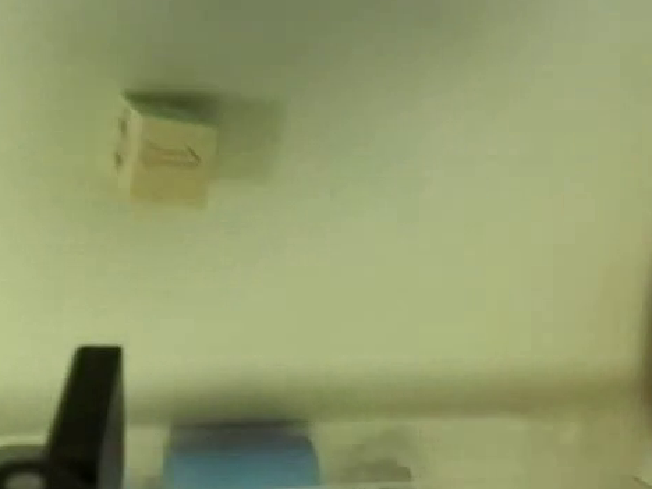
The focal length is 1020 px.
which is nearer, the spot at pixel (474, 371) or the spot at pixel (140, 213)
spot at pixel (140, 213)

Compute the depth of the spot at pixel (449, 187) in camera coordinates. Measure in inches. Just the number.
17.0

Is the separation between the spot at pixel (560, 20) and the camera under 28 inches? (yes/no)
yes

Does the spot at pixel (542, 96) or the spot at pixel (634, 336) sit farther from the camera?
spot at pixel (634, 336)

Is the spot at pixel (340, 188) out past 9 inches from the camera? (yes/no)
yes

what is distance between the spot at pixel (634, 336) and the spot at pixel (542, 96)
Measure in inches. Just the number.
5.4

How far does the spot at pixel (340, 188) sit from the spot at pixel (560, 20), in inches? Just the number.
4.3

